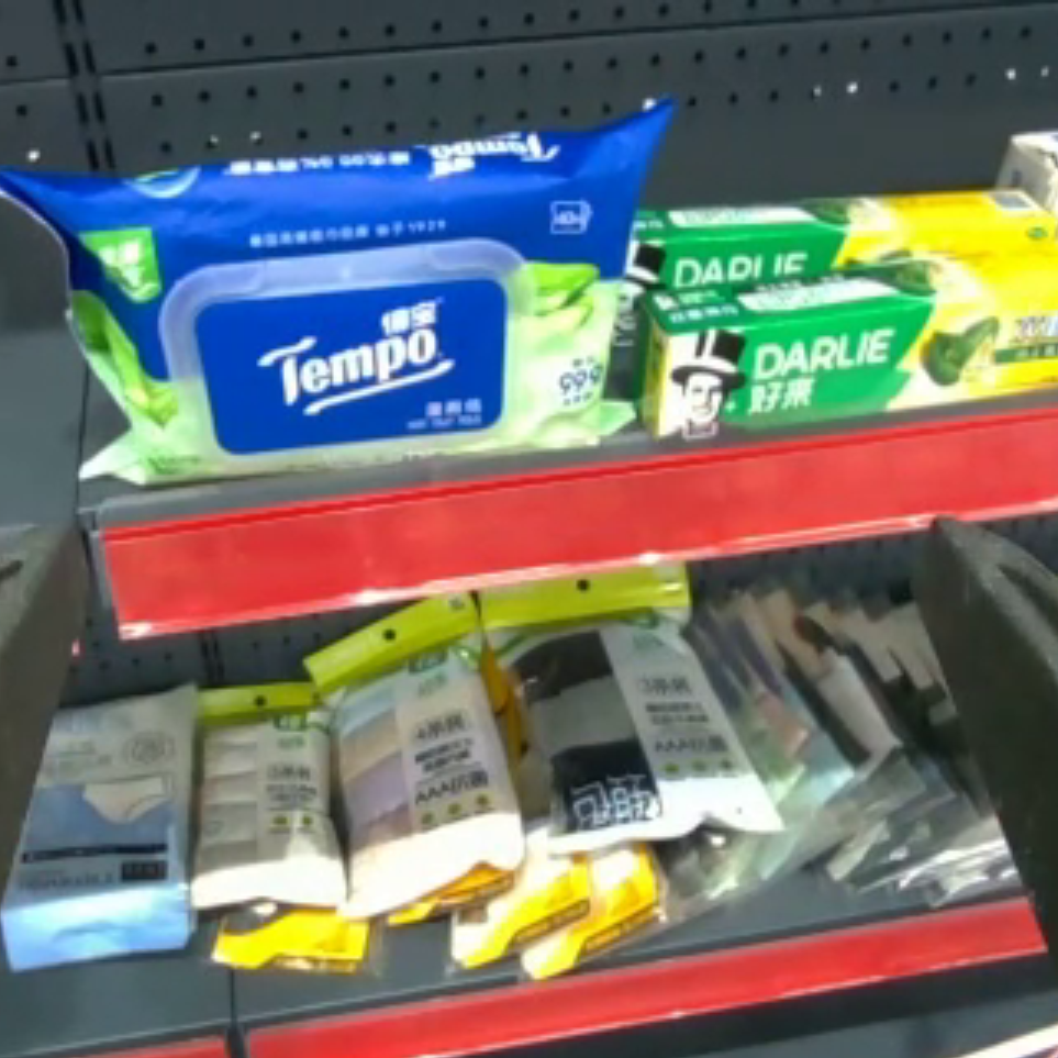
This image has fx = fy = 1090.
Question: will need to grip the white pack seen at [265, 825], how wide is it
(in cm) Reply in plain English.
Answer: The real width of the white pack seen at [265, 825] is roughly 8.5 cm.

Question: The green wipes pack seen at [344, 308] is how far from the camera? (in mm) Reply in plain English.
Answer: Along the camera's viewing axis, the green wipes pack seen at [344, 308] is 273 mm out.

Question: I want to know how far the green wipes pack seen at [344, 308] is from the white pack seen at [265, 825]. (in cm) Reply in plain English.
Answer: Between the green wipes pack seen at [344, 308] and the white pack seen at [265, 825], the distance is 48.3 cm.

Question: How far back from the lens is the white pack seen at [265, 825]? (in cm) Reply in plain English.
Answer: Along the camera's viewing axis, the white pack seen at [265, 825] is 69.5 cm out.

